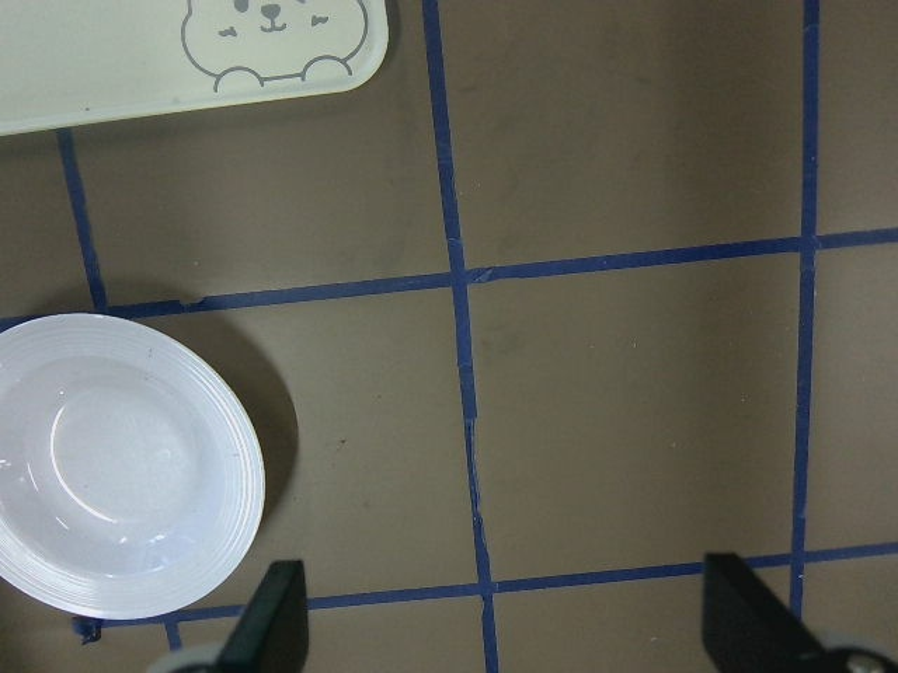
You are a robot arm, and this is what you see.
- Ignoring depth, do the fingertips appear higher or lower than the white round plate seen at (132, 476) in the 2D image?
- lower
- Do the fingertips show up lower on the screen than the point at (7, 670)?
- no
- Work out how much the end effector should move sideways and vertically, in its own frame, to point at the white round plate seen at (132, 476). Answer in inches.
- 9.6 in to the left, then 2.8 in down
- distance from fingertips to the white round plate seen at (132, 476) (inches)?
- approx. 15.7 in
